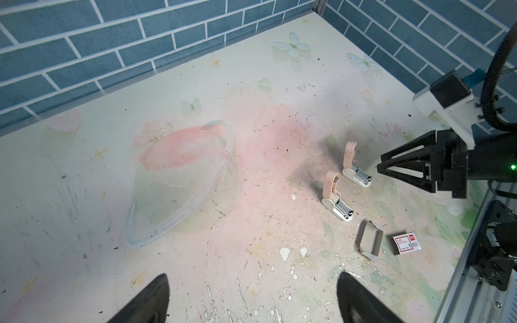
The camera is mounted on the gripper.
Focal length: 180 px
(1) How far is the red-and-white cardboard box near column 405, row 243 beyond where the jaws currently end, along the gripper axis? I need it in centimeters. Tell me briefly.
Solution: 19.3 cm.
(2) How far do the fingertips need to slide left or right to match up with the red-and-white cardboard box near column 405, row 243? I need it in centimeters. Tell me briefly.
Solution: Maybe 30.0 cm right.
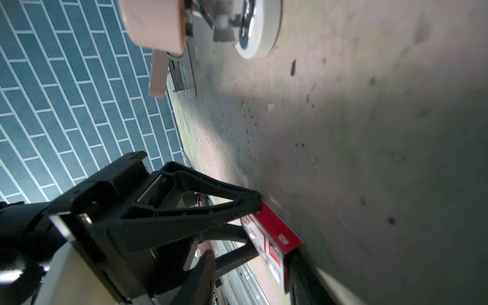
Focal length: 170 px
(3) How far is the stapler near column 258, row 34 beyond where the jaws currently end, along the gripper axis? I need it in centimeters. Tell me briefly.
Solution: 1.4 cm.
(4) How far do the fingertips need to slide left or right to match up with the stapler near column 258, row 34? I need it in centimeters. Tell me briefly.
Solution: Maybe 0.5 cm right.
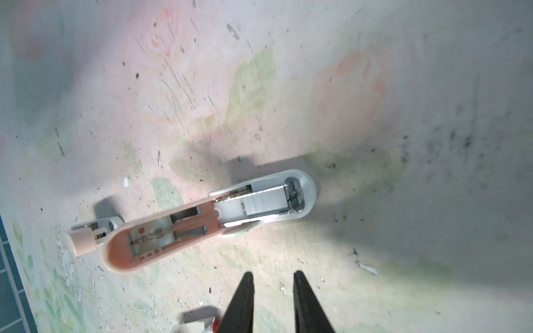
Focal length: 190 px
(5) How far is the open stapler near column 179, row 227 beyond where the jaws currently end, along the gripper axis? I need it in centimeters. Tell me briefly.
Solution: 2.1 cm.
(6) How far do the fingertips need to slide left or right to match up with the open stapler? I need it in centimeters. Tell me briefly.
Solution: Maybe 5.0 cm left.
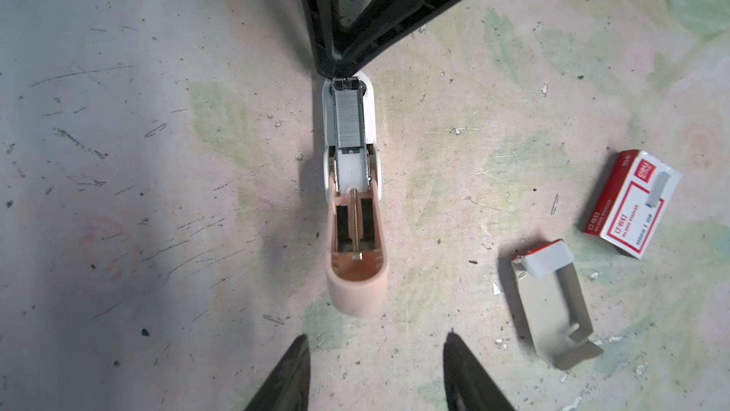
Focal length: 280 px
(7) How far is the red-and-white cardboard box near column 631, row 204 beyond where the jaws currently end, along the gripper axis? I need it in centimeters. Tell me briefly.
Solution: 7.3 cm.
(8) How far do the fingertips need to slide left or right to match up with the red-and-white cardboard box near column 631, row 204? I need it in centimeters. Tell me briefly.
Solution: Maybe 14.7 cm right.
